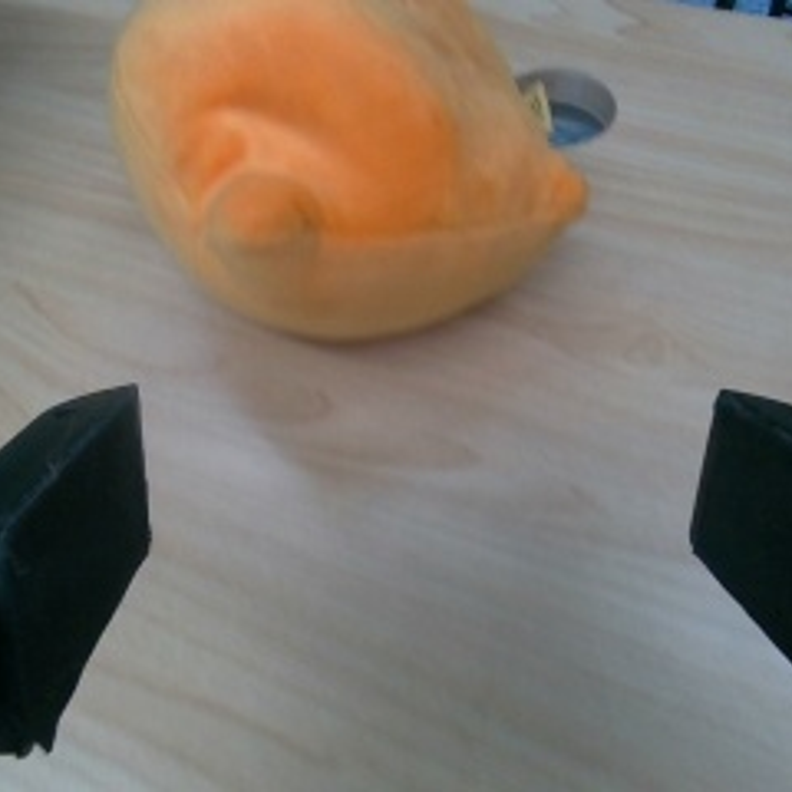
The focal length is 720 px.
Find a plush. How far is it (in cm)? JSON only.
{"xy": [358, 186], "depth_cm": 17.5}
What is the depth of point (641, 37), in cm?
31.7
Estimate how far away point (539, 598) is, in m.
0.199
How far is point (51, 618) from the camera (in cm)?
7.5
